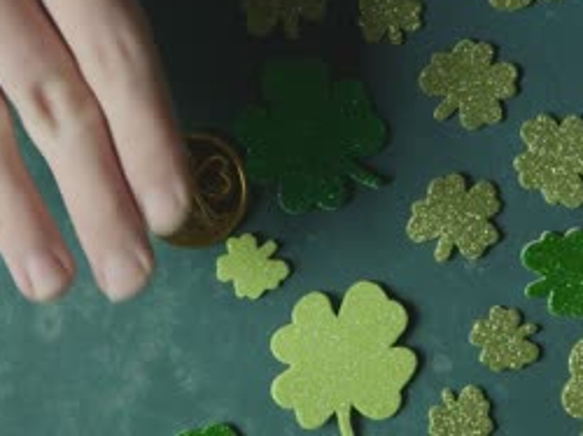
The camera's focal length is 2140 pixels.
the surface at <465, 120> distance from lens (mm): 639
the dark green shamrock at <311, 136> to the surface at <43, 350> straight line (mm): 106
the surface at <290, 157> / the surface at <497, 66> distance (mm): 68
